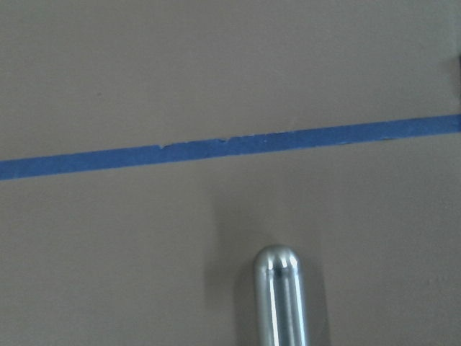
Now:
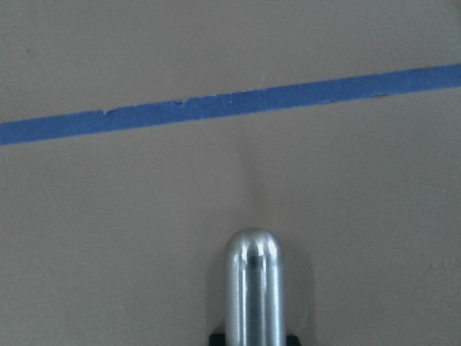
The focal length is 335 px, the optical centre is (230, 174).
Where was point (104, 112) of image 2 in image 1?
[160, 147]
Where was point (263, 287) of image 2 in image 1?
[288, 294]
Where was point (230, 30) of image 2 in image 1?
[266, 83]
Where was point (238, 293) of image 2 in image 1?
[269, 300]
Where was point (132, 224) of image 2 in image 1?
[180, 241]
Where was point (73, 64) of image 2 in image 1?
[136, 106]
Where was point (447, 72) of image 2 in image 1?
[441, 121]
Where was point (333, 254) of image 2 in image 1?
[347, 270]
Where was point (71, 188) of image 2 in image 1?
[130, 209]
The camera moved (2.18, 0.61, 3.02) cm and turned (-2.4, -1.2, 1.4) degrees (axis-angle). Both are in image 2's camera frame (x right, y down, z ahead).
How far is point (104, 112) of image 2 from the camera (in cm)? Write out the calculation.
Match in image 1: (160, 147)
Lens distortion: small
Corrected for the turn = (160, 147) rotated by (2.4, 1.2, -1.4) degrees = (166, 135)
Shift in x = 166 - 104 = 62 px
Pixels from centre = 166 - 230 = -64 px
Depth = (focal length × move right - pixels from centre × move ahead) / shift = (335 × 2.18 - (-64) × 3.02) / 62 = (730.3 - (-193.28)) / 62 = 923.58 / 62 = 14.9 cm
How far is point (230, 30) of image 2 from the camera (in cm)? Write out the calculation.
Match in image 1: (266, 83)
Lens distortion: small
Corrected for the turn = (266, 83) rotated by (2.4, 1.2, -1.4) degrees = (271, 67)
Shift in x = 271 - 230 = 41 px
Pixels from centre = 271 - 230 = 41 px
Depth = (focal length × move right - pixels from centre × move ahead) / shift = (335 × 2.18 - 41 × 3.02) / 41 = (730.3 - 123.82) / 41 = 606.48 / 41 = 14.8 cm
